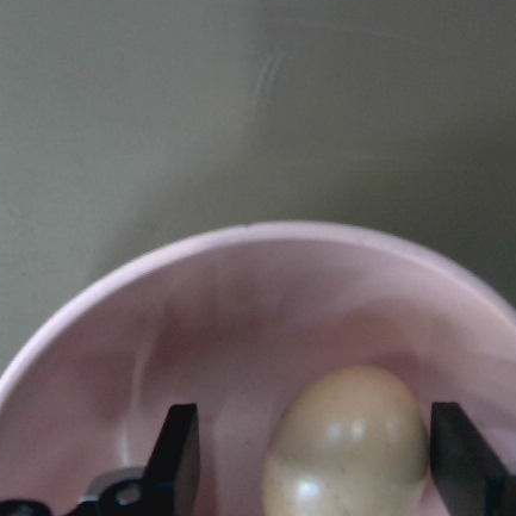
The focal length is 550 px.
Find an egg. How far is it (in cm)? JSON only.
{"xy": [347, 453], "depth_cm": 13.5}
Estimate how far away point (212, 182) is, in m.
0.157
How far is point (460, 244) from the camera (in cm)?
17.0
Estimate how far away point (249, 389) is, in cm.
16.3
